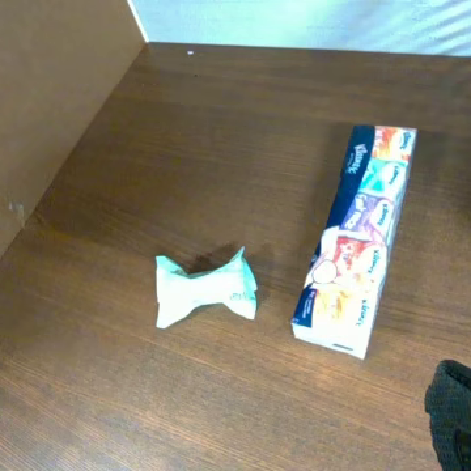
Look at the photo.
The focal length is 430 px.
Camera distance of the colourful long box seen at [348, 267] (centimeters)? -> Roughly 42.5 cm
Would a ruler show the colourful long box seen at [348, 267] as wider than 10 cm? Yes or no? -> No
